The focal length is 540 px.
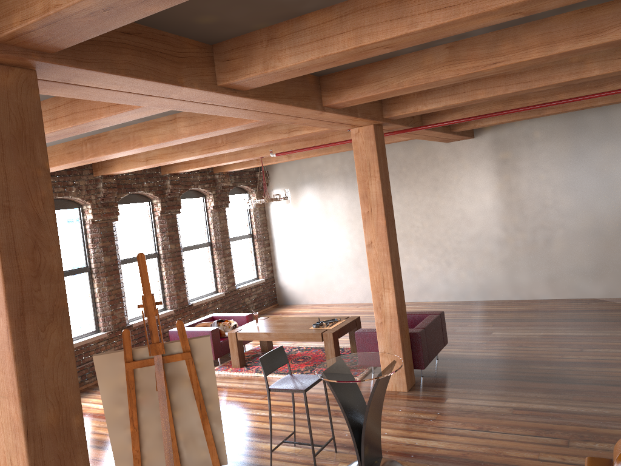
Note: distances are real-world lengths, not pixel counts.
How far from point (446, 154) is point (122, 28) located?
838 centimetres

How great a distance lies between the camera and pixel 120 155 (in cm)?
630

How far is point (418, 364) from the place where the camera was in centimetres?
640

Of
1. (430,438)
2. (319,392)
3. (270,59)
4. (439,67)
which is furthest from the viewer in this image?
(319,392)

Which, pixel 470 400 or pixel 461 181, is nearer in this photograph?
pixel 470 400

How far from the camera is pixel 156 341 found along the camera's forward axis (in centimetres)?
325

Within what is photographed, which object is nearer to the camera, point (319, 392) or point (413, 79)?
point (413, 79)

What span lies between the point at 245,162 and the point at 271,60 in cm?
739

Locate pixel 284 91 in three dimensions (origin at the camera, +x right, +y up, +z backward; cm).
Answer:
(-20, 91, -421)

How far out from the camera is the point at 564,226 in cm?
947

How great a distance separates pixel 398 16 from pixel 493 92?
293cm

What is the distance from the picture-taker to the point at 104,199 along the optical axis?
27.7 feet

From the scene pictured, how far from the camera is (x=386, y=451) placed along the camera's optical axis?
15.8 ft

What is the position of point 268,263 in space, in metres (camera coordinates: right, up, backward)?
(-0.96, -1.27, -12.42)

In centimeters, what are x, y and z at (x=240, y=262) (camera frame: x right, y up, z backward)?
(-154, -119, -1178)

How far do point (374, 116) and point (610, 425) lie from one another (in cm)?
366

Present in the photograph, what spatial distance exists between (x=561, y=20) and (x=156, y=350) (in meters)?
3.52

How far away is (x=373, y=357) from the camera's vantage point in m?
4.59

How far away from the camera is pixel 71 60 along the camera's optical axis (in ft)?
8.32

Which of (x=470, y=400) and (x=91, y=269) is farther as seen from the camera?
(x=91, y=269)

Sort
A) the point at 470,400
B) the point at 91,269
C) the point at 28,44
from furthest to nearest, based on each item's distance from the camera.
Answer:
the point at 91,269 → the point at 470,400 → the point at 28,44

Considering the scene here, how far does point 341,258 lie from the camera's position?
1166 centimetres

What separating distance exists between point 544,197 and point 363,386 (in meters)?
5.26
